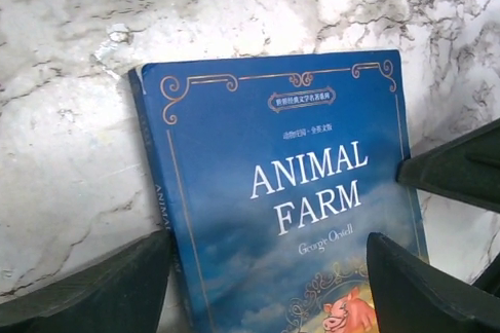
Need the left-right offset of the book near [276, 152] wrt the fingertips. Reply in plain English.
About 0.3cm right, I think.
